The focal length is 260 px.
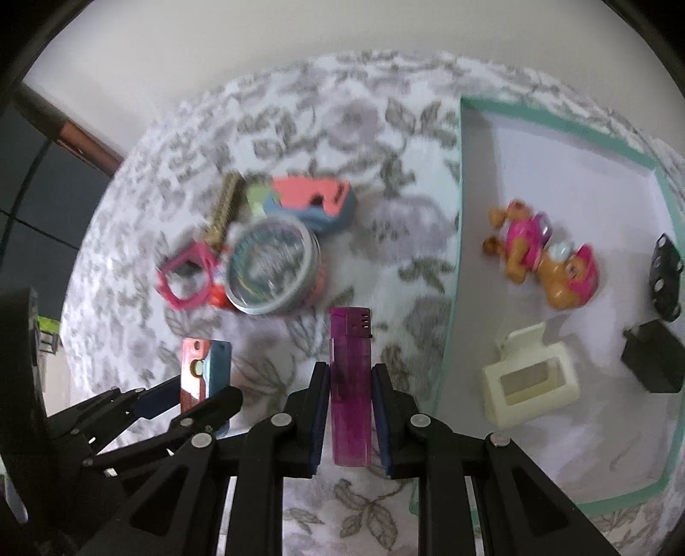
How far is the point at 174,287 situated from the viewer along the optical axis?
231 millimetres

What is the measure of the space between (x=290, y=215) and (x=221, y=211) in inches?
3.10

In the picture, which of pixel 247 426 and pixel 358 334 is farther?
pixel 247 426

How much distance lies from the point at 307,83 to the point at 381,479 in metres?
0.429

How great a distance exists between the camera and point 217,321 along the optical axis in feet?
0.662

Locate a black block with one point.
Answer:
[653, 362]

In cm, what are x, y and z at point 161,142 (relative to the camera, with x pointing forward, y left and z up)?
(37.4, 39.1, 33.3)

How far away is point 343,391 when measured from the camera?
116mm

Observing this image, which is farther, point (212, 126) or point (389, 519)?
point (212, 126)

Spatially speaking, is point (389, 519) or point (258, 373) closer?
point (389, 519)

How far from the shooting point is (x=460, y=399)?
0.136m

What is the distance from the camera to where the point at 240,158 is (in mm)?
250

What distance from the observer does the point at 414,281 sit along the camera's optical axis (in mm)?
163

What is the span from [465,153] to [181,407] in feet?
0.921

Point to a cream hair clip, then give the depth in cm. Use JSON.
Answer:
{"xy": [529, 381], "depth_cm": 12.5}

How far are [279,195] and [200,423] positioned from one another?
168 mm

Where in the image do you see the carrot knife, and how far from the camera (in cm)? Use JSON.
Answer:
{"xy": [204, 372], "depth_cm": 14.2}

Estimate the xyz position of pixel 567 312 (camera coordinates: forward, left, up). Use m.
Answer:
(0.125, -0.140, -0.008)

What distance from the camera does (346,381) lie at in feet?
0.382

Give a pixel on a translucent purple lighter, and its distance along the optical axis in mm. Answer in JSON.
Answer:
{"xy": [350, 385], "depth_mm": 116}

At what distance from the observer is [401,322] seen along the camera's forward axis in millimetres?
160

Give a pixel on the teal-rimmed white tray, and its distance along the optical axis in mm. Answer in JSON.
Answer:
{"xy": [477, 299], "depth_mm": 146}
